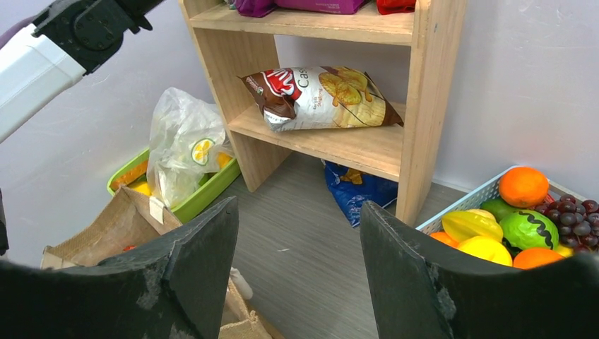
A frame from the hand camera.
For the lemon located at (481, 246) to get to the bag located at (309, 98), it must be dragged across the image to the left.
Looking at the image, the lemon is positioned relative to the bag located at (309, 98) in this vertical direction: down.
